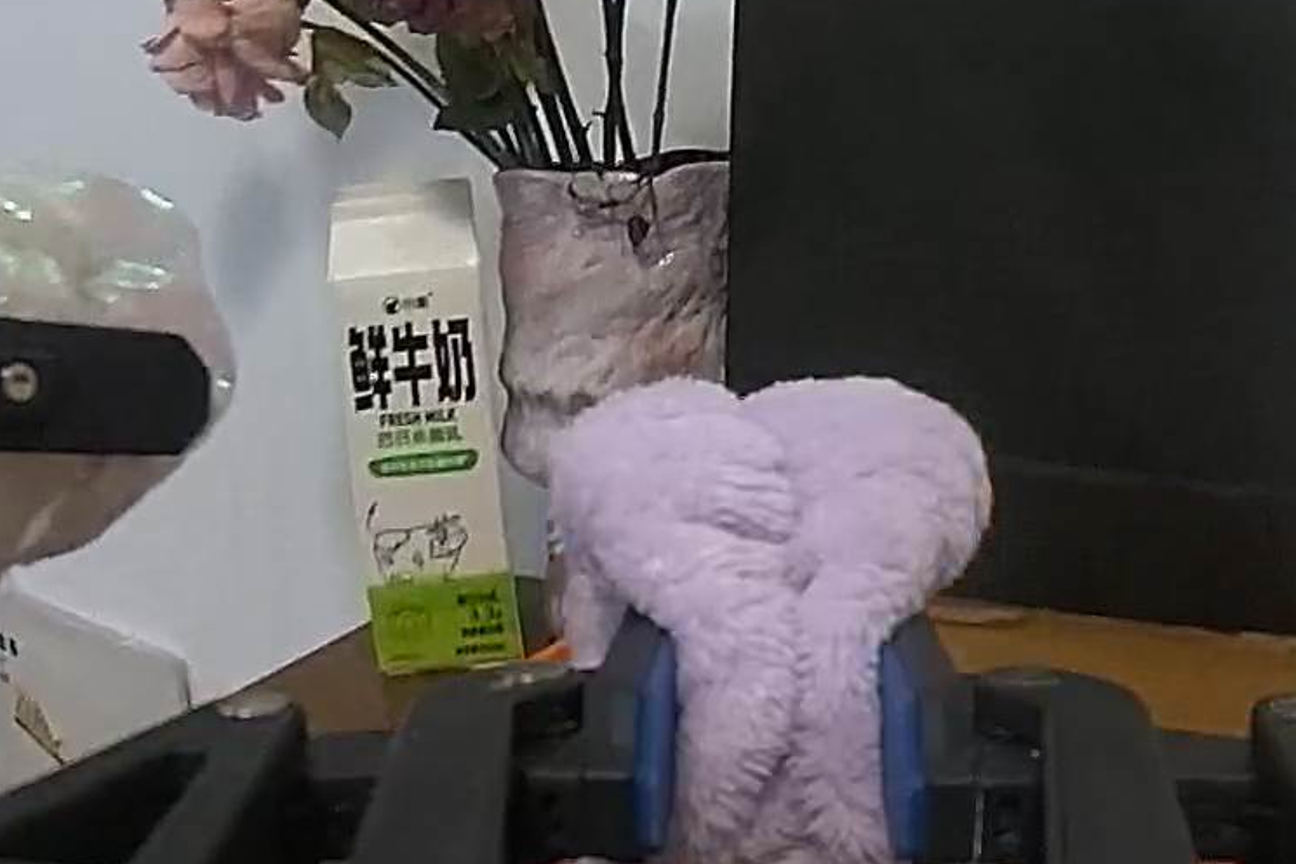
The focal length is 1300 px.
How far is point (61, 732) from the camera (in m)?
1.043
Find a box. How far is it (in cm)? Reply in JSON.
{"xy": [400, 247], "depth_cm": 58.1}
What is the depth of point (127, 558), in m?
0.958
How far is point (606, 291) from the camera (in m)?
0.563
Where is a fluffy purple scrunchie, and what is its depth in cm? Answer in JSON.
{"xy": [776, 531], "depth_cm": 12.6}
